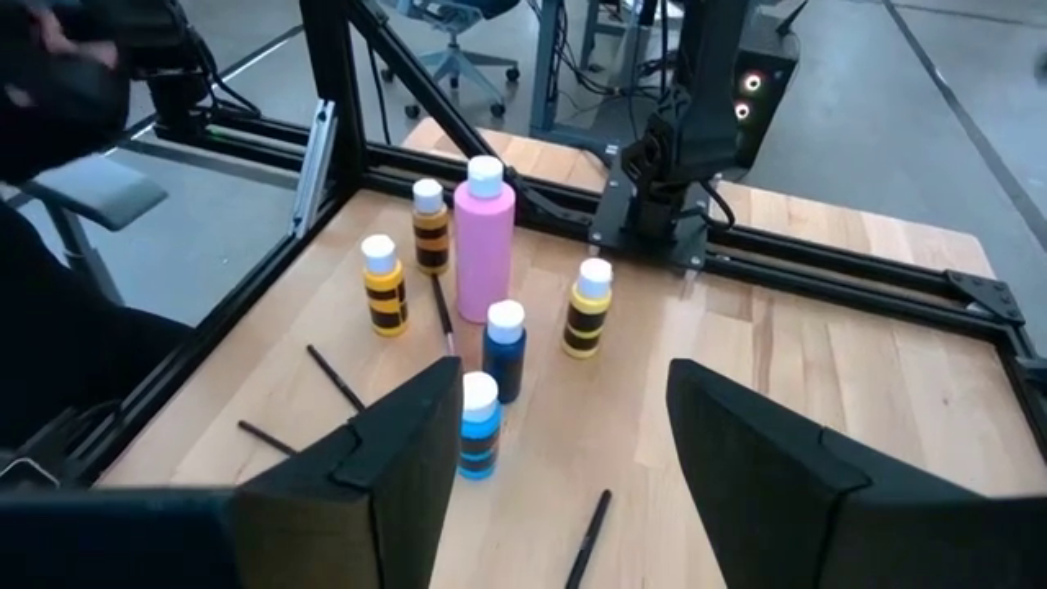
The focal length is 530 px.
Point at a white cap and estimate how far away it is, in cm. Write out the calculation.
Position in the image: (478, 382)
Opposite edges: (480, 372), (480, 421)
Apparent size = 421 - 372 = 49 px
Physical size ≈ 3.2 cm
Depth = focal length · physical size / apparent size = 530 · 3.2 / 49 = 34.6 cm
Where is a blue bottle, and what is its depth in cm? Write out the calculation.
Position in the image: (503, 334)
Opposite edges: (483, 351), (524, 351)
Apparent size = 524 - 483 = 41 px
Physical size ≈ 3.1 cm
Depth = focal length · physical size / apparent size = 530 · 3.1 / 41 = 40.1 cm
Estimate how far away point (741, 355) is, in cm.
50.6
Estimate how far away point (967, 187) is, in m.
2.31
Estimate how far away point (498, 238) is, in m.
0.44
